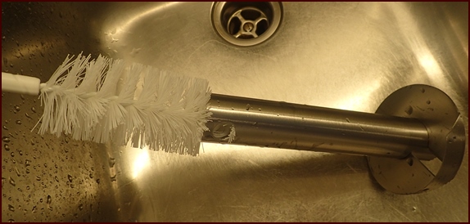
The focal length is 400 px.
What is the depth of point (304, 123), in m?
0.470
